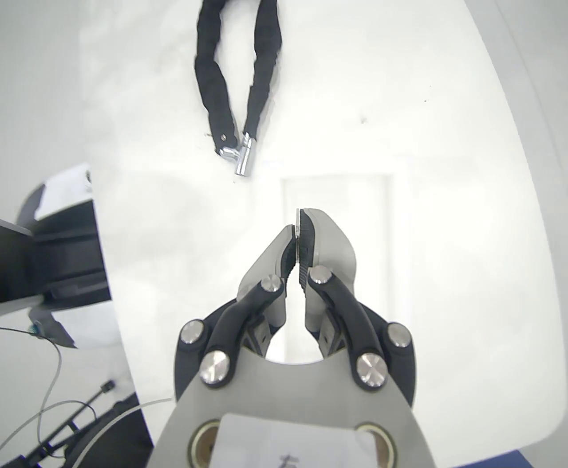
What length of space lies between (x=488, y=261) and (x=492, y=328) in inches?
3.36

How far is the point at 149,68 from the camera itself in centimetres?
29.4

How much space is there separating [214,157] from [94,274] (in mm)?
564

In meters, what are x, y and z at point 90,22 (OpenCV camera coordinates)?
(-0.323, -0.302, 0.299)

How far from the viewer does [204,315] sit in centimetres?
30.0

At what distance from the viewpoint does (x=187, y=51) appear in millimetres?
289

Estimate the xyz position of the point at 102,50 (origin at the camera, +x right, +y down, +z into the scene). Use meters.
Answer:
(-0.301, -0.255, 0.299)

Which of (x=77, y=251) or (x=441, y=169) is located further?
(x=77, y=251)

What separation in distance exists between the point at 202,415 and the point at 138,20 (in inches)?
18.79

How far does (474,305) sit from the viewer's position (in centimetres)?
25.7

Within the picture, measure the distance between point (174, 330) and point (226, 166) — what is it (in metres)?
0.261

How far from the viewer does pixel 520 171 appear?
0.251m

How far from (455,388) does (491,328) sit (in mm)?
90

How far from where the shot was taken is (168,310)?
30.1 centimetres

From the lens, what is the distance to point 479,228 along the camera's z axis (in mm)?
258

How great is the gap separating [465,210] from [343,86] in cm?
23.3

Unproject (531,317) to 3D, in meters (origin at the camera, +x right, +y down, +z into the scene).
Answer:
(0.296, 0.126, 0.252)

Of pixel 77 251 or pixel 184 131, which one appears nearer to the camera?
pixel 184 131

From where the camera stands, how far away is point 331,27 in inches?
10.69

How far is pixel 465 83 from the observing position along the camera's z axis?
25.4 centimetres
